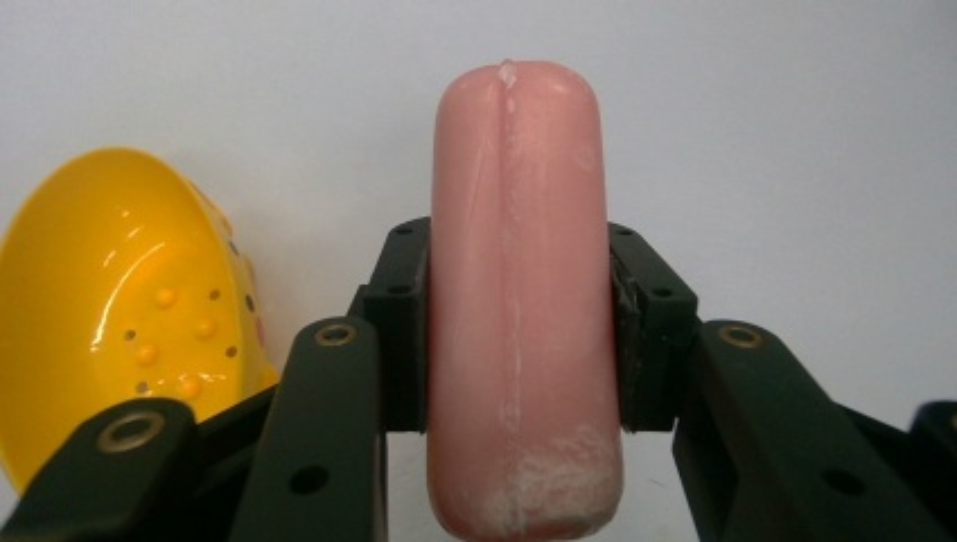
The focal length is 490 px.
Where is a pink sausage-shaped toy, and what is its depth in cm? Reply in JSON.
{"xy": [522, 400], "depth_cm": 7.5}
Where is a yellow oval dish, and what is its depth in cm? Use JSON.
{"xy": [132, 324], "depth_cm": 17.5}
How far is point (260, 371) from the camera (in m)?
0.150
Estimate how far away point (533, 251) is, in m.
0.079
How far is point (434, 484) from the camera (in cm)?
7.9
